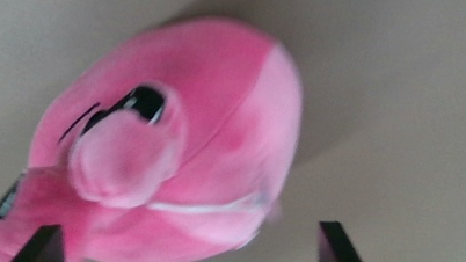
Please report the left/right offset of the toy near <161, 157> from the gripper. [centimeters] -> Left by 1.6 cm
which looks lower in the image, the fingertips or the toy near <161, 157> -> The fingertips
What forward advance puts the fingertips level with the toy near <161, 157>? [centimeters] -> 4.1 cm
